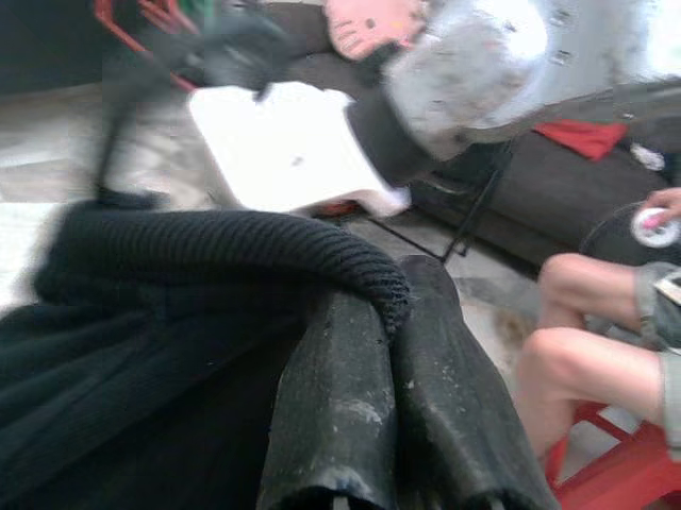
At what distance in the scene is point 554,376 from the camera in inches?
27.11

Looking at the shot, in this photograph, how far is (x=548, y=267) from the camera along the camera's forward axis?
0.87m

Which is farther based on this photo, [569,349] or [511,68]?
[569,349]

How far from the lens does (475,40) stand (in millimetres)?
154

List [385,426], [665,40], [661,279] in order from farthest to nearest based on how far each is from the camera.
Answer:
[661,279] > [665,40] > [385,426]

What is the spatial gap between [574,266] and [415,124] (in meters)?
0.80

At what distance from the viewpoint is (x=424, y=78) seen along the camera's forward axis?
0.539 feet

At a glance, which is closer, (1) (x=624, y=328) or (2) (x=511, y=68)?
(2) (x=511, y=68)

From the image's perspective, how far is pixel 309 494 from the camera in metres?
0.07

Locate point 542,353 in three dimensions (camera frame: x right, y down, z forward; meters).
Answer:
(0.333, 0.157, 0.699)

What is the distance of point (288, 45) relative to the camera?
16.8 centimetres

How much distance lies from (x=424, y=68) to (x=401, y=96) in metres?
0.01

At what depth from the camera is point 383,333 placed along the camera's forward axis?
6.7cm

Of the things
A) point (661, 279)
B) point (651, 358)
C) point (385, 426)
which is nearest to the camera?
point (385, 426)

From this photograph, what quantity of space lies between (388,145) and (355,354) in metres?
0.13

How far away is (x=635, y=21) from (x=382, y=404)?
0.549 feet

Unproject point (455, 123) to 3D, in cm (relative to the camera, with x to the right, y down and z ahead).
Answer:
(4.6, -5.4, 17.0)

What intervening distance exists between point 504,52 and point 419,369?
0.14 m

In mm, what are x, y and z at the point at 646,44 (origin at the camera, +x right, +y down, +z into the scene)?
(107, -75, 147)

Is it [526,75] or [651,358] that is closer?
[526,75]

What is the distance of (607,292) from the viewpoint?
81.4 centimetres

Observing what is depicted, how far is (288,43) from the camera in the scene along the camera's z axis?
0.551 ft
